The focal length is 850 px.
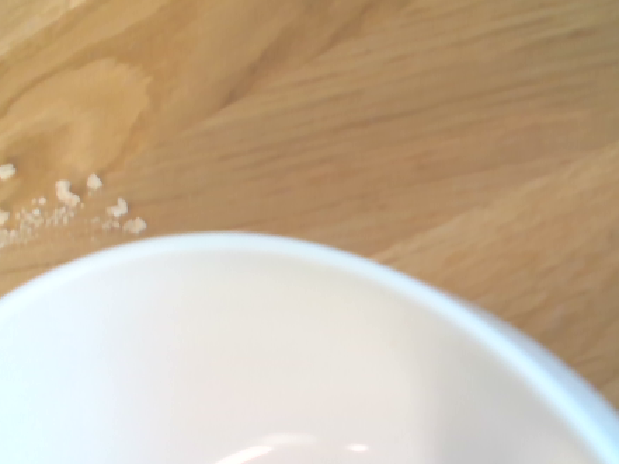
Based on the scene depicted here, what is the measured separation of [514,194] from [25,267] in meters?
0.126

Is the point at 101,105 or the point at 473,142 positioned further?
the point at 101,105

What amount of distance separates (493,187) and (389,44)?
4.2 centimetres

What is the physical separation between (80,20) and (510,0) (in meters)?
0.116

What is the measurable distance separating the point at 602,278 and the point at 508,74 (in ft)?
0.154

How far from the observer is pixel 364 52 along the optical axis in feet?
0.629

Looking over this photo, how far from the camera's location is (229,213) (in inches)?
7.83

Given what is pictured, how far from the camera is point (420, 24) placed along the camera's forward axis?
7.36 inches

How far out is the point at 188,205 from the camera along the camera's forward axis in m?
0.205

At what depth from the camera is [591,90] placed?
0.167 m

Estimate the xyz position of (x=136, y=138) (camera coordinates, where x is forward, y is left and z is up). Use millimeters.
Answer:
(216, 43, 23)

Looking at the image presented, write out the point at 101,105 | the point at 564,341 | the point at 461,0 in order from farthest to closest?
1. the point at 101,105
2. the point at 461,0
3. the point at 564,341

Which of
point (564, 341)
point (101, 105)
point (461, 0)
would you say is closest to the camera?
point (564, 341)

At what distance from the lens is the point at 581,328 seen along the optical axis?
0.521 ft

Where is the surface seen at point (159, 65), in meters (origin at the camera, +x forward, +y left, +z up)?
(0.217, 0.038, 0.042)

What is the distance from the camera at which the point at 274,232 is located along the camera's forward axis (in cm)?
19.3

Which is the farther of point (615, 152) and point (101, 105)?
point (101, 105)

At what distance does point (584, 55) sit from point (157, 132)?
103 millimetres

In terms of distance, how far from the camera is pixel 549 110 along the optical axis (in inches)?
6.70

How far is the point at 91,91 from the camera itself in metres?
0.225

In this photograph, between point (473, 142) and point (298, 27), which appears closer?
point (473, 142)

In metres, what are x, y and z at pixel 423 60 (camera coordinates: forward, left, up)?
(0.185, -0.025, 0.037)
